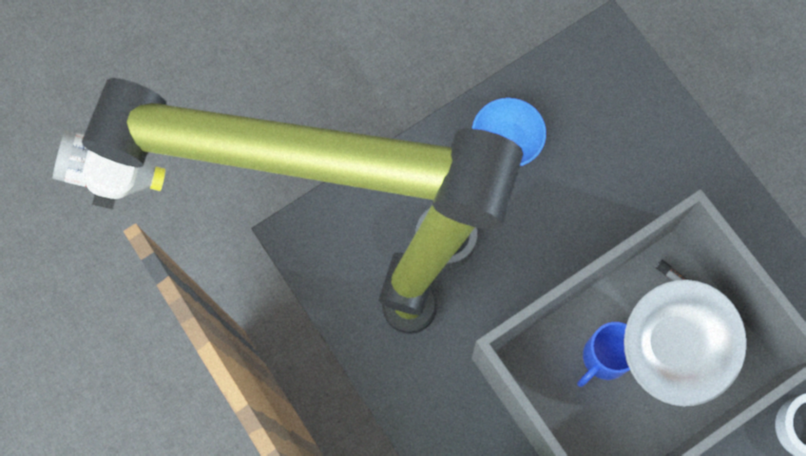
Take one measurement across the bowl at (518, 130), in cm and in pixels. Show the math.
Real size ≈ 11.6 cm
Opposite edges: (486, 104), (541, 148)
Size in the image = √((541 − 486)² + (148 − 104)²) = 70 px
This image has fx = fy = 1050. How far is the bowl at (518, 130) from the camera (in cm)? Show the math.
Depth = focal length × real size / size in the image = 1050 × 11.6 / 70 = 174.0 cm
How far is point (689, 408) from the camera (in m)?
1.62
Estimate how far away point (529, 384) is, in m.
1.64
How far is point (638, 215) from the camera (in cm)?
170.8
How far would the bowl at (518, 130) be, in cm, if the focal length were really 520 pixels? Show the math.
Depth = focal length × real size / size in the image = 520 × 11.6 / 70 = 86.2 cm
